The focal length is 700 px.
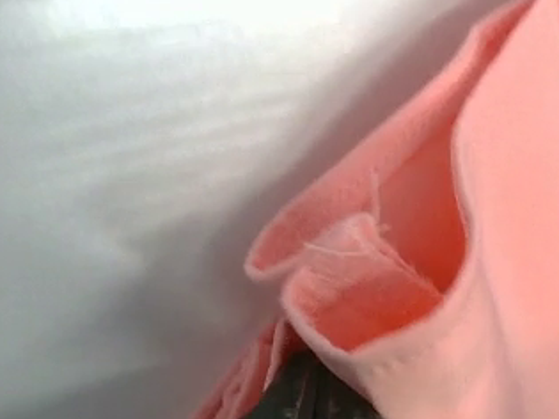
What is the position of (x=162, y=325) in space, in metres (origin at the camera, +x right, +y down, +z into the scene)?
(-0.022, 0.022, 0.131)

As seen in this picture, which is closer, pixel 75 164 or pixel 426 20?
pixel 75 164

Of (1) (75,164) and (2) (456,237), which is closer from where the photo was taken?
(1) (75,164)

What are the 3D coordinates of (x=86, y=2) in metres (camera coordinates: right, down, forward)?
(-0.030, -0.032, 0.117)

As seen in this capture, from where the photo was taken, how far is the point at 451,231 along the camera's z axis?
151mm

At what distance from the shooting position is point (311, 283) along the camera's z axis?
0.135 m

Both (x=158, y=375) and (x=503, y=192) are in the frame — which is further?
(x=503, y=192)

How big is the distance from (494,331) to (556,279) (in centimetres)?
2.7

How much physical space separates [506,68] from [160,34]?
7.7 cm

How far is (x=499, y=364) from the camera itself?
0.550 ft

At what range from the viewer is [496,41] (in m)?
0.154

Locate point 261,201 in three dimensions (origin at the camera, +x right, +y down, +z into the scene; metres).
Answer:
(-0.003, -0.001, 0.139)

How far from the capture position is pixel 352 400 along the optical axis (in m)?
0.110

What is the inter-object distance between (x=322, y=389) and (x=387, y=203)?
4.5 centimetres

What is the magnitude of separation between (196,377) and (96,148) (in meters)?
0.048

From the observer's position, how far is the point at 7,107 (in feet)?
0.368

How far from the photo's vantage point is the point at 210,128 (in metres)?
0.131

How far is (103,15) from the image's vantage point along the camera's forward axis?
0.118 meters

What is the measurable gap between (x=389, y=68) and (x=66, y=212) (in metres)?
0.074

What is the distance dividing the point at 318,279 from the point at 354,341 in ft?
0.048

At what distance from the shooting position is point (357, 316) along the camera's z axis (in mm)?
139
